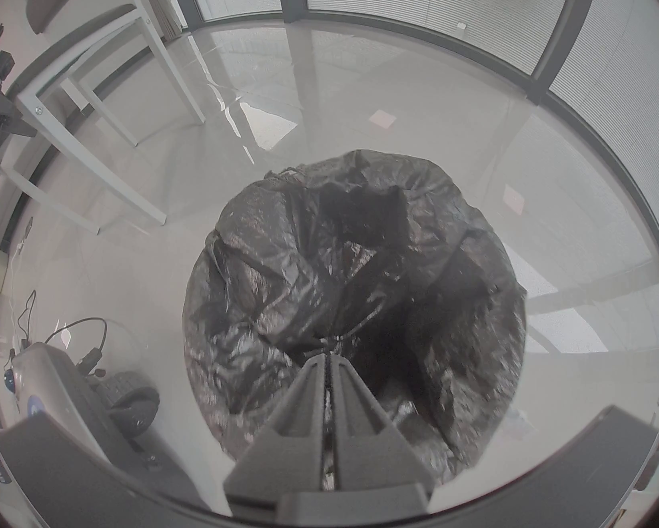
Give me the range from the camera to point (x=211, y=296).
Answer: about 0.110 meters
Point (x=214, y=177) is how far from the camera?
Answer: about 0.442 meters
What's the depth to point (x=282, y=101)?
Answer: about 0.512 meters
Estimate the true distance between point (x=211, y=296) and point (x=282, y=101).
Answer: about 0.656 meters
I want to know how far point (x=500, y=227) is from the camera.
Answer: about 0.373 meters
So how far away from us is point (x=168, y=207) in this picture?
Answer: about 0.426 meters
